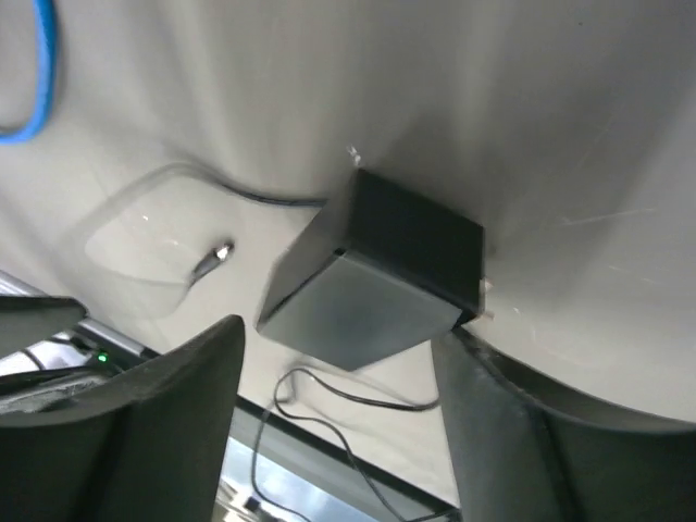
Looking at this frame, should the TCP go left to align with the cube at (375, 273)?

No.

